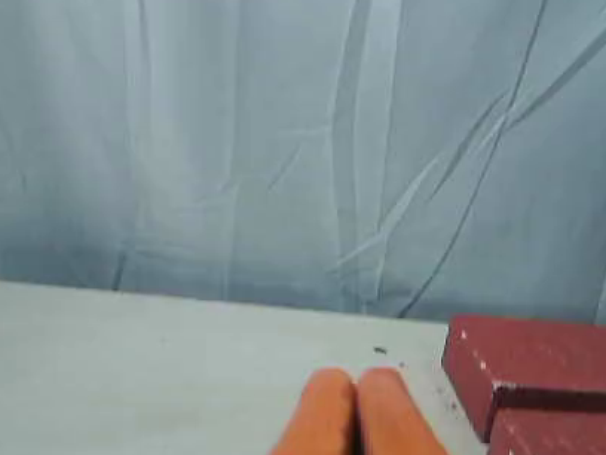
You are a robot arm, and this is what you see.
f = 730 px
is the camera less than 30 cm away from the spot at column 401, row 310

nope

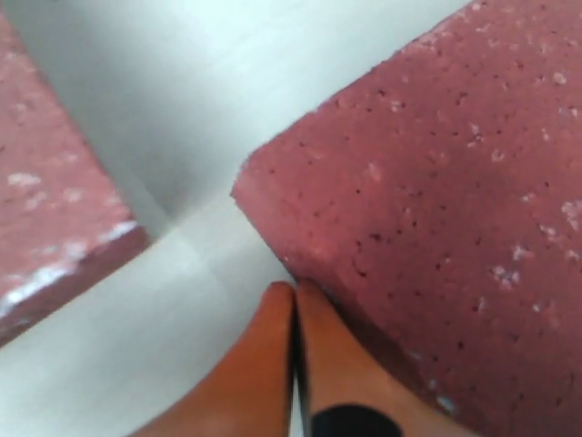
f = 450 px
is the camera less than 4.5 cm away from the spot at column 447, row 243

nope

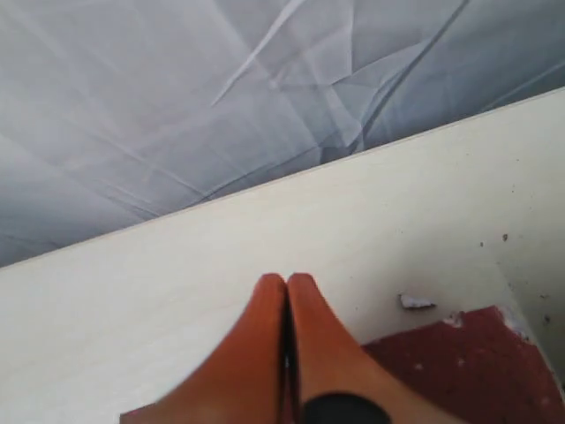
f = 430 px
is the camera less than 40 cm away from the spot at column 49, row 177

yep

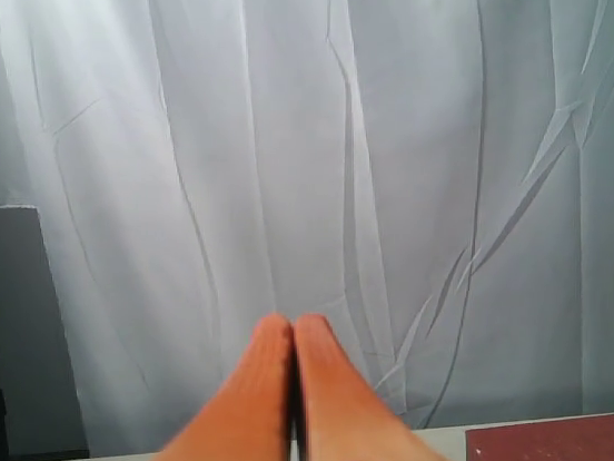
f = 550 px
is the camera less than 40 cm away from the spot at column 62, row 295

nope

